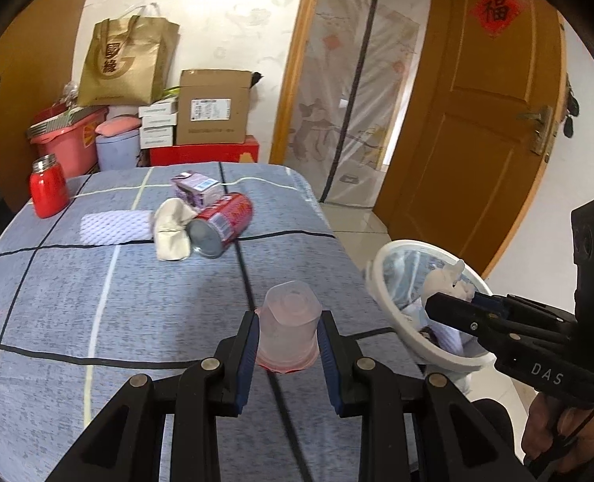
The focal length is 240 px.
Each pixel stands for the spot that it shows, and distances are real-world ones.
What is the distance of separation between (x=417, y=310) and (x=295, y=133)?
1.130 m

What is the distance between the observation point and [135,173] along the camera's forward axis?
414mm

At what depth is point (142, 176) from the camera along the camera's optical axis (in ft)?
1.332

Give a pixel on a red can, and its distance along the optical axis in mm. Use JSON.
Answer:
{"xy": [223, 225], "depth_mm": 252}

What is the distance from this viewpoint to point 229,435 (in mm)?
122

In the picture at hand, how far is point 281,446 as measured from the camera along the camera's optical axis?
12.2 cm

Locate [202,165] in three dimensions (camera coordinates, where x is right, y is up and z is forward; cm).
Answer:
(-20.3, 16.6, 48.2)

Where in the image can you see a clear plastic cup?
(289, 325)

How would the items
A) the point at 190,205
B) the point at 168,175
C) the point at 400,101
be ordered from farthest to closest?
the point at 400,101
the point at 168,175
the point at 190,205

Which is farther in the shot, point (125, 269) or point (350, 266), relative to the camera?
point (350, 266)

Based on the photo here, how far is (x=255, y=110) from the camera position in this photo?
0.878 m

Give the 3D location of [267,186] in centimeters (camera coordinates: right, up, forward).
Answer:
(-5.4, 9.9, 42.8)

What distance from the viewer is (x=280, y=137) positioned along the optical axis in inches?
38.09

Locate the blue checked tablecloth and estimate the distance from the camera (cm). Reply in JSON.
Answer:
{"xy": [134, 294], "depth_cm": 20.0}

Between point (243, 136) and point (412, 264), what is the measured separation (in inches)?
27.13

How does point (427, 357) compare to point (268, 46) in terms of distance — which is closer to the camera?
point (427, 357)

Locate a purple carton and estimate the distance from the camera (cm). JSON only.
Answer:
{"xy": [195, 188], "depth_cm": 29.2}

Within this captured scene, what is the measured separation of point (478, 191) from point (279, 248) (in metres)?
0.851

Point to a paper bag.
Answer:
(126, 62)

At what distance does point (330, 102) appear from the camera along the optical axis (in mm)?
1175

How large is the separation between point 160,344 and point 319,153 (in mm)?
1363

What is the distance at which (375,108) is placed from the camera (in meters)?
1.242

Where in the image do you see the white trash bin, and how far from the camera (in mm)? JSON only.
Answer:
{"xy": [386, 302], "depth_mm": 260}
